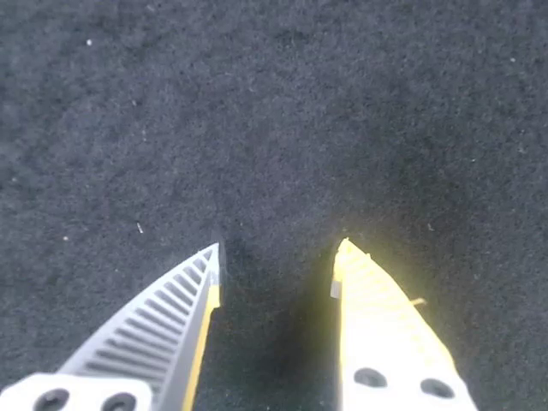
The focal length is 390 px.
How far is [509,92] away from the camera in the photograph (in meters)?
0.125

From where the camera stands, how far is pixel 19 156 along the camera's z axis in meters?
0.108

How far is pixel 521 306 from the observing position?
14.3 cm

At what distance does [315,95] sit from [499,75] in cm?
6.0

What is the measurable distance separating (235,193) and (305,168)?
0.023 meters

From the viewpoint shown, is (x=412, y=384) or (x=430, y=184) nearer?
(x=412, y=384)

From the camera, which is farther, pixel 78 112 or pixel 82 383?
pixel 78 112

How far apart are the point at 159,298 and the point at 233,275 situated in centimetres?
3.4

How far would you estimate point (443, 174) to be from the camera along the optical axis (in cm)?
12.8

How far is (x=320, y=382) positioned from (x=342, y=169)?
0.243 ft

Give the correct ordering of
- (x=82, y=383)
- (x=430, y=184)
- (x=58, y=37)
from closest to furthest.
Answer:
(x=82, y=383), (x=58, y=37), (x=430, y=184)

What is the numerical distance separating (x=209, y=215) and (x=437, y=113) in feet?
0.256

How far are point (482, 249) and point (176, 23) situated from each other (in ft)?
0.401

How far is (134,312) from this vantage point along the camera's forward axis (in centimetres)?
8.8

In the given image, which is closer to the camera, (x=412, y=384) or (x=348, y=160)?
(x=412, y=384)

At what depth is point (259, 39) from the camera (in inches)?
4.32

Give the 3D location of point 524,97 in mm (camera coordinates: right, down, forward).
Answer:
(84, -33, 127)

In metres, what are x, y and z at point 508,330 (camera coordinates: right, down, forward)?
(0.090, 0.048, 0.144)

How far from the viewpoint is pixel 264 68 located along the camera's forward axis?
112 millimetres

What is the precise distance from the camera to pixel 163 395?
0.068m

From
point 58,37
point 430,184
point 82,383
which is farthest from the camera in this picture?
point 430,184

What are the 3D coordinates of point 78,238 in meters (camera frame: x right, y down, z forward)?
(-0.055, 0.011, 0.115)

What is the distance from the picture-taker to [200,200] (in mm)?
117
